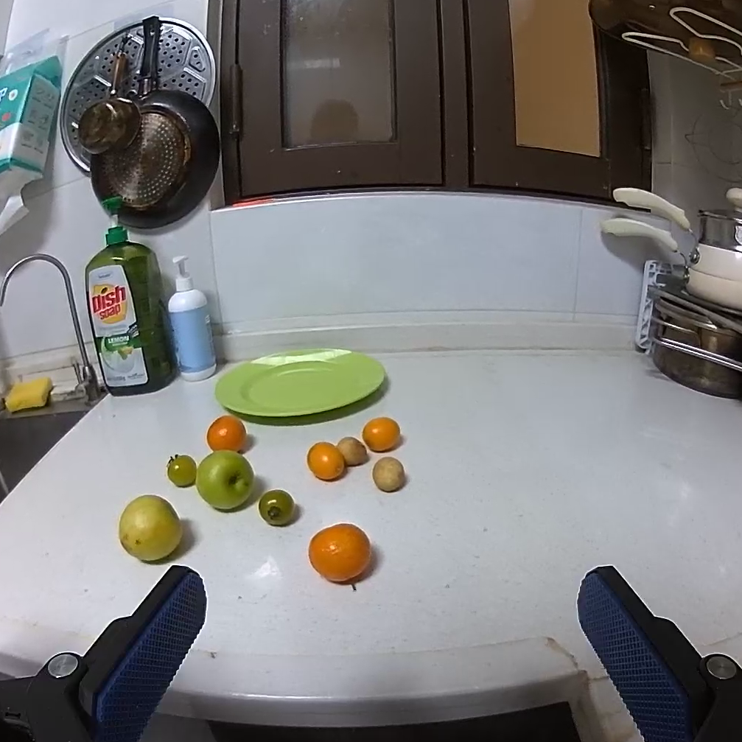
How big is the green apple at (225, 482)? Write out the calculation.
Real size ≈ 4.9 cm
Edges: (225, 450), (225, 510)
Size in pixels = 510 − 450 = 60 px
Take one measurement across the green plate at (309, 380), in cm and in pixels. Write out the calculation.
Real size ≈ 21.9 cm
Edges: (215, 391), (385, 374)
Size in pixels = √((385 − 215)² + (391 − 374)²) = 171 px
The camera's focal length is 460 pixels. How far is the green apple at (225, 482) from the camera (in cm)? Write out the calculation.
Depth = focal length × real size / size in pixels = 460 × 4.9 / 60 = 37.6 cm
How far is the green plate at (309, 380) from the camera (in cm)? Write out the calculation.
Depth = focal length × real size / size in pixels = 460 × 21.9 / 171 = 58.9 cm
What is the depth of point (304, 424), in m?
0.502
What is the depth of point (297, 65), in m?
0.559
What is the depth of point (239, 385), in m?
0.574
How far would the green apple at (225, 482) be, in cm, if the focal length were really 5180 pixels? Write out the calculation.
Depth = focal length × real size / size in pixels = 5180 × 4.9 / 60 = 423.0 cm
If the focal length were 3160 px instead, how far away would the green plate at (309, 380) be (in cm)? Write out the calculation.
Depth = focal length × real size / size in pixels = 3160 × 21.9 / 171 = 404.7 cm
